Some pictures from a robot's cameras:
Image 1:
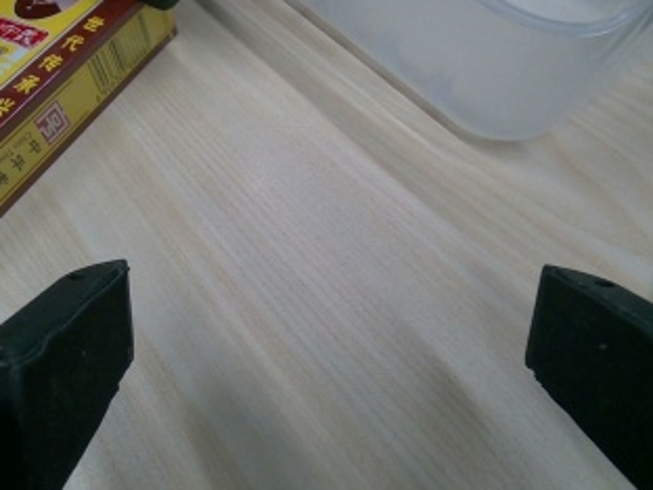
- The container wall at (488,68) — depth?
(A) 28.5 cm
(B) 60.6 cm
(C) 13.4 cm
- C
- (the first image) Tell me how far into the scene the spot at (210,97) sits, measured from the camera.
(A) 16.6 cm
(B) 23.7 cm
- A
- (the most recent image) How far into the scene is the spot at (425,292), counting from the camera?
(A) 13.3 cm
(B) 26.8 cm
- A
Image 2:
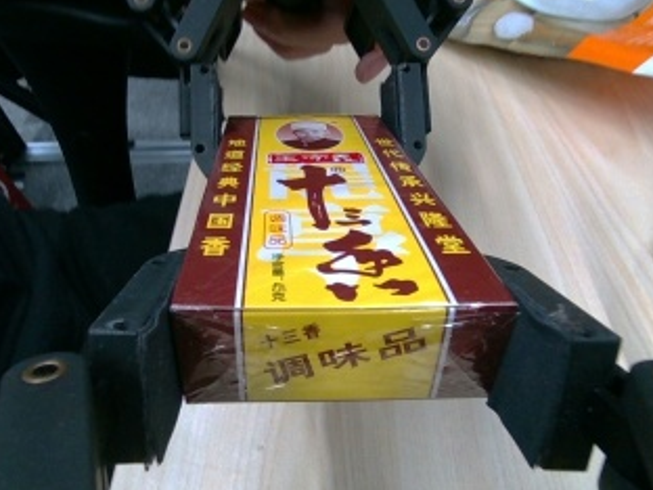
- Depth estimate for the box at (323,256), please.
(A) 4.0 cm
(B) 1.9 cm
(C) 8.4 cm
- C
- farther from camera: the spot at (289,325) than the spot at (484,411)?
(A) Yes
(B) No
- B
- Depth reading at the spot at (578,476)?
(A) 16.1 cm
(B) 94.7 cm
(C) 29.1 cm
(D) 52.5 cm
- A
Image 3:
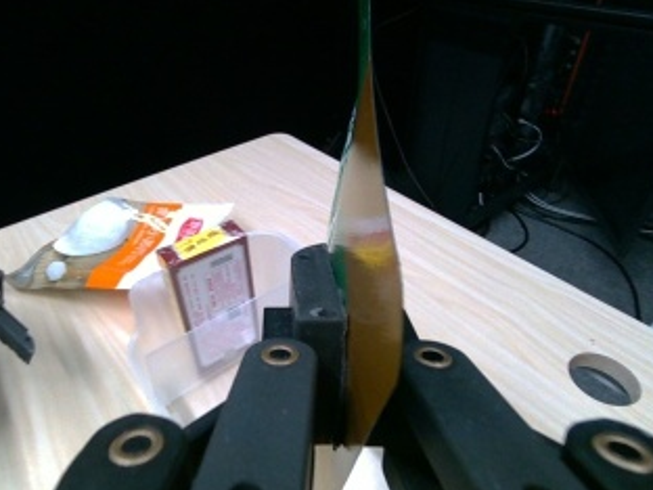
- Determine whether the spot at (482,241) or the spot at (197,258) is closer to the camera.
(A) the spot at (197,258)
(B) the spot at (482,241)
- A
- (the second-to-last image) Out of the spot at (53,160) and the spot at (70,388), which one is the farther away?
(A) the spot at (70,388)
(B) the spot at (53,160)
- B
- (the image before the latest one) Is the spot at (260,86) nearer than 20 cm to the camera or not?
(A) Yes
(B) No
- B
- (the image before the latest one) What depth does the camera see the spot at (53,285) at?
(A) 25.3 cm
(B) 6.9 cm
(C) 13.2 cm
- A
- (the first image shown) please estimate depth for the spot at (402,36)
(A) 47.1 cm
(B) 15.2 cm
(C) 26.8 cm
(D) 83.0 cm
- B
